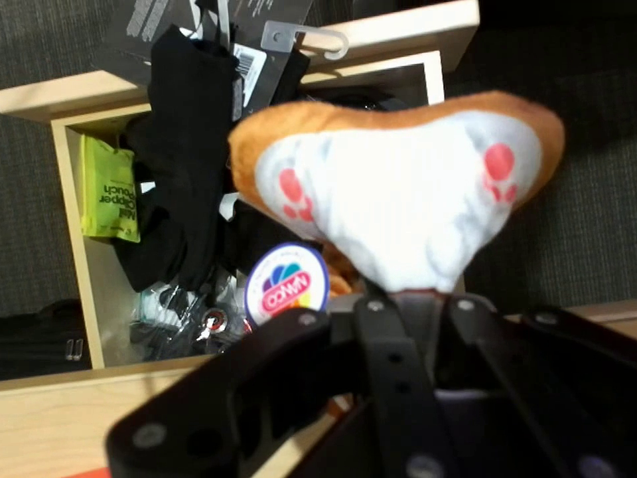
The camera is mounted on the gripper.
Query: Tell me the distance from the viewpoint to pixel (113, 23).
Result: Around 36.8 cm
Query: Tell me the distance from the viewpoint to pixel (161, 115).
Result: Around 36.4 cm
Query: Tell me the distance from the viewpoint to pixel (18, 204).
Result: Around 109.6 cm
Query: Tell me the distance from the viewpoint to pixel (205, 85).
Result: Around 33.2 cm
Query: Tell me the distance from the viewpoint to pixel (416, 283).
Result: Around 13.3 cm
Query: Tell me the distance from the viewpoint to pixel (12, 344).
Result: Around 94.0 cm
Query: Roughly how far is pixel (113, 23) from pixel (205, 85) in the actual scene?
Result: Around 10.4 cm
